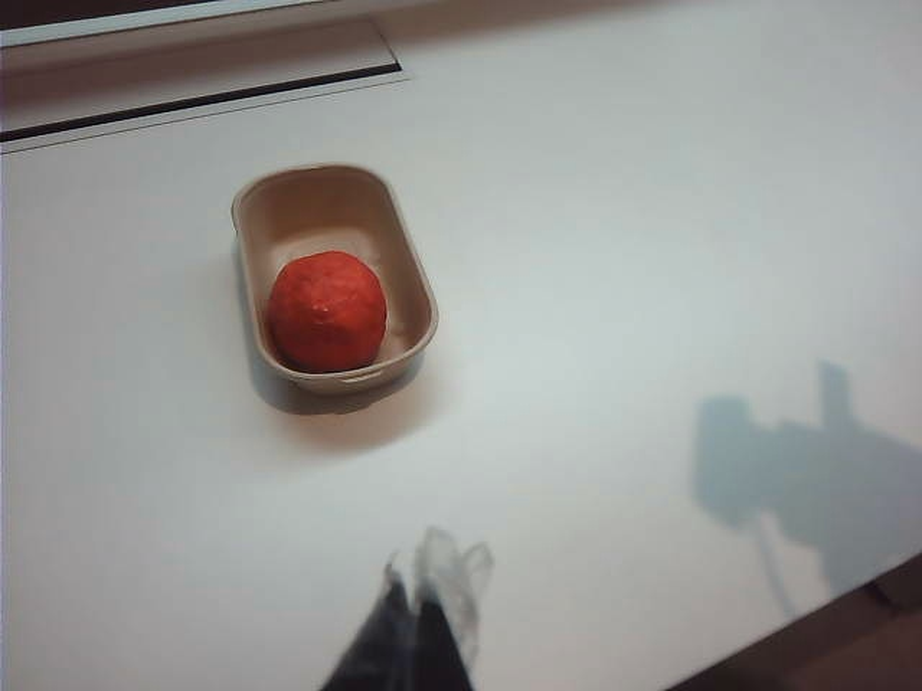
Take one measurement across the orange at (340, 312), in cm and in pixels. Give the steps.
Real size ≈ 7.4 cm
Endpoints: (265, 312), (386, 312)
Size in the image = 386 - 265 = 121 px
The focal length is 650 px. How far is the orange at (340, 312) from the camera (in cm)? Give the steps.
Distance from the camera = focal length · real size / size in the image = 650 · 7.4 / 121 = 39.8 cm
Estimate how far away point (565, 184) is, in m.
0.571
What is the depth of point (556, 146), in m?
0.601
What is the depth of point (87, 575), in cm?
35.9
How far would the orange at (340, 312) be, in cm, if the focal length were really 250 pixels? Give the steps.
Distance from the camera = focal length · real size / size in the image = 250 · 7.4 / 121 = 15.3 cm
